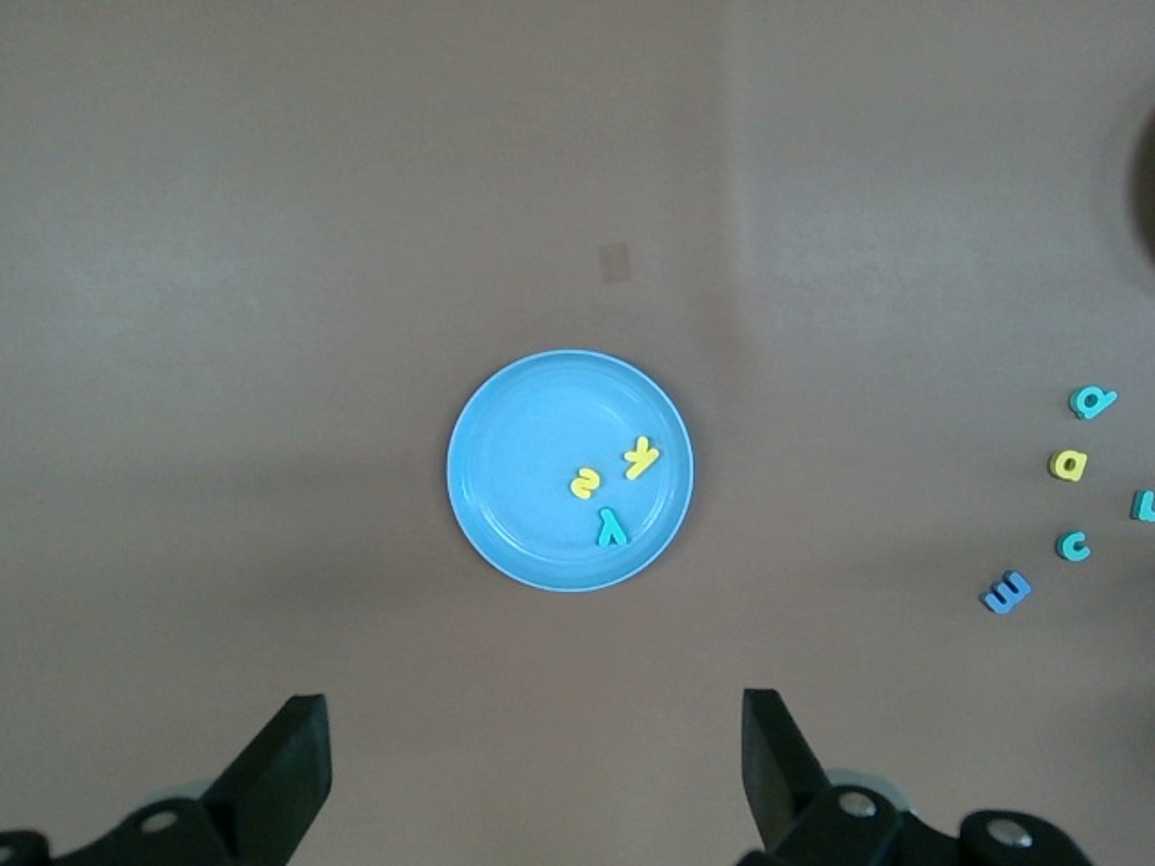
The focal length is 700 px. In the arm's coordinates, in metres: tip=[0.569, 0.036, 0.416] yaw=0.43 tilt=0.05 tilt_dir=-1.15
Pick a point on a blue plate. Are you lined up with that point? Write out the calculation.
Blue plate: at (563, 414)
Spot straight below the gripper: (571, 444)
Offset right in the picture ~ -0.006 m
Offset up in the picture ~ 0.026 m
Picture right, in the arm's axes = (cos(yaw), sin(yaw)) = (cos(0.43), sin(0.43)) = (0.909, 0.417)
Picture up, in the arm's axes = (-sin(yaw), cos(yaw)) = (-0.417, 0.909)
Move = offset right * picture right + offset up * picture up = -0.006 * (0.909, 0.417) + 0.026 * (-0.417, 0.909) = (-0.016, 0.021) m
Target = tip + move = (0.569, 0.036) + (-0.016, 0.021) = (0.553, 0.057) m
Distance to move = sqrt((-0.016)**2 + 0.021**2) = 0.026 m
Lined up (within 0.02 m)? 0.026 >= 0.02, so no
